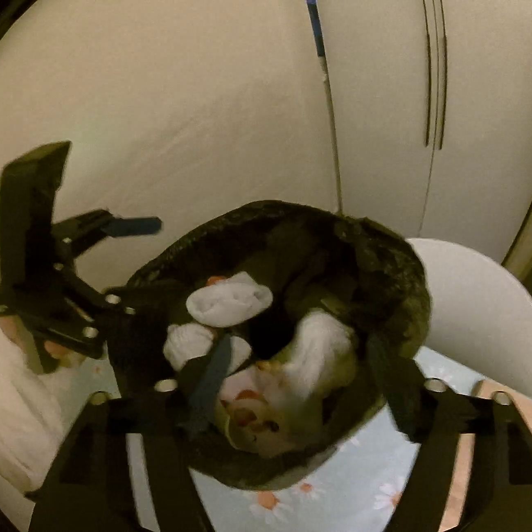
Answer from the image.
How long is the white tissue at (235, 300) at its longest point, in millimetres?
Best guess, 80 millimetres.
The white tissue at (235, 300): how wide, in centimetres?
I'd estimate 4.5 centimetres.
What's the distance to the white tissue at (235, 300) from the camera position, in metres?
Around 0.233 metres.
